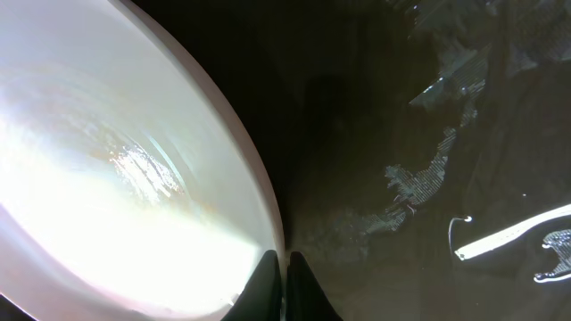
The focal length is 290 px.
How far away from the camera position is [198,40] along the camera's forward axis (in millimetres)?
85

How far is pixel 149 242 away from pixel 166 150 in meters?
0.052

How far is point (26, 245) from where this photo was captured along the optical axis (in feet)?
0.514

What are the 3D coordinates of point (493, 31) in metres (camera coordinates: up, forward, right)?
(0.028, 0.063, 0.046)

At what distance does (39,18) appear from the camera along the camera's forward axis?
0.311 feet

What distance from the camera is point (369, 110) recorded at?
0.079m

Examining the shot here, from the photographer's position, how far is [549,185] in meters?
0.073

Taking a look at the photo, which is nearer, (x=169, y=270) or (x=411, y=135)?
(x=411, y=135)

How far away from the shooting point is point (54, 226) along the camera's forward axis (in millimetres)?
149

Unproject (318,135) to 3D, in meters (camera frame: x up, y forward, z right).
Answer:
(0.007, 0.086, 0.011)

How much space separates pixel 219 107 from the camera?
91 mm

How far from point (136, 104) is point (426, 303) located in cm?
12.4

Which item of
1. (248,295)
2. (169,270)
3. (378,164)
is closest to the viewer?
(248,295)

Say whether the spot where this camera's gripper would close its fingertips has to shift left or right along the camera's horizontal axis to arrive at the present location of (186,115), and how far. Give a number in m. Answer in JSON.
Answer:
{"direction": "left", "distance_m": 0.031}

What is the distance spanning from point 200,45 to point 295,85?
0.031 meters

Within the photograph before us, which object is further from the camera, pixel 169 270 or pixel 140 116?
pixel 169 270

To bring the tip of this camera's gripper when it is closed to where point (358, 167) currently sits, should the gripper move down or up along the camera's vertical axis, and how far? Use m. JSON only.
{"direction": "up", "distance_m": 0.032}

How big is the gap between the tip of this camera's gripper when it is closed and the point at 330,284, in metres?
0.030

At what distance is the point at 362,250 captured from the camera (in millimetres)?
101

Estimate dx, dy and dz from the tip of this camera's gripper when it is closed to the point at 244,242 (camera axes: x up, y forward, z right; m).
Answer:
(0.003, 0.017, -0.015)

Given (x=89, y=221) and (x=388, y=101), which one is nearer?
(x=388, y=101)

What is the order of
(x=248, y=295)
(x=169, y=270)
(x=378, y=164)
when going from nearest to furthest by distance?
(x=248, y=295), (x=378, y=164), (x=169, y=270)

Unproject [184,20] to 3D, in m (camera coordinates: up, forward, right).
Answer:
(0.040, 0.083, -0.029)

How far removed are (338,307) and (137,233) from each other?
0.309ft

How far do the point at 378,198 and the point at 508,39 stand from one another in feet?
0.167

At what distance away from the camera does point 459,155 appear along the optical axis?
7.7 cm
